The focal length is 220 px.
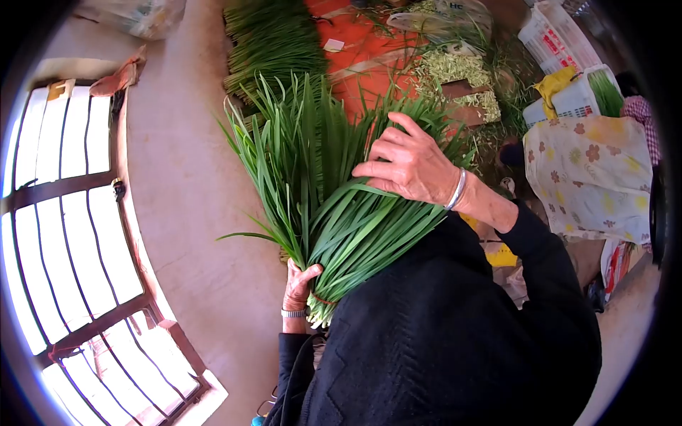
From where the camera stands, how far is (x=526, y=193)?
0.98 metres

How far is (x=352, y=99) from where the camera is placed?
3.765 feet

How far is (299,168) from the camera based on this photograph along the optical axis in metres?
0.28

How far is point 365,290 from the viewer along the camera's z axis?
294 mm

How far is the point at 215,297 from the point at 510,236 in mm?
936

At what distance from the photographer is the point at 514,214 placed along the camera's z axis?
228 mm

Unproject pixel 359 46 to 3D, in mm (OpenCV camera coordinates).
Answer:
(161, -1108, 1109)

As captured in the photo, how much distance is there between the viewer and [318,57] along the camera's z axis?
1.12 metres

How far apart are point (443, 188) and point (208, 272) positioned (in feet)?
2.76

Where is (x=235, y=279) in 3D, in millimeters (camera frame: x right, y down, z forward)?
(-451, 290, 886)

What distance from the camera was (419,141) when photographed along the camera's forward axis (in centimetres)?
23.9

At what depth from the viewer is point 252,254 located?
104.4cm

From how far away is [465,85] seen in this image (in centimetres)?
85.3

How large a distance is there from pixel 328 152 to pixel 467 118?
102.7 cm

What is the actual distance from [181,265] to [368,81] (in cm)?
128.6

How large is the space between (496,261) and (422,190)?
1066 millimetres

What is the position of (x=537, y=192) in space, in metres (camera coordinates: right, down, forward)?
(1.032, -0.118, 0.737)
